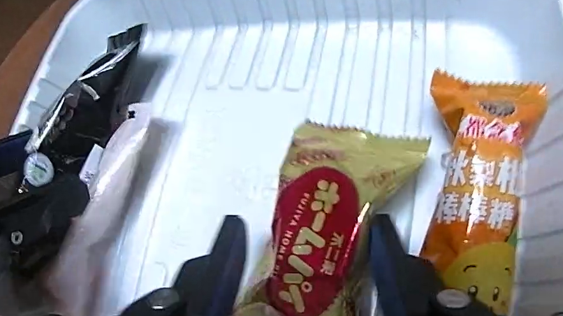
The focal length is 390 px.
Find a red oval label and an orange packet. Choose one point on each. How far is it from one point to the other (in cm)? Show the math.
Red oval label: at (329, 232), depth ≈ 11.6 cm
Orange packet: at (483, 168), depth ≈ 11.1 cm
Offset in the image plane ≈ 5.1 cm
Depth offset = 11.6 − 11.1 = 0.5 cm
Distance = √(offset in the image plane² + depth offset²) = √(5.1² + 0.5²) = 5.1 cm
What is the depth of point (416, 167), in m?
0.129
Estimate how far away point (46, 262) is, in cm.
14.4
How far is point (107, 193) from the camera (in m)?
0.165
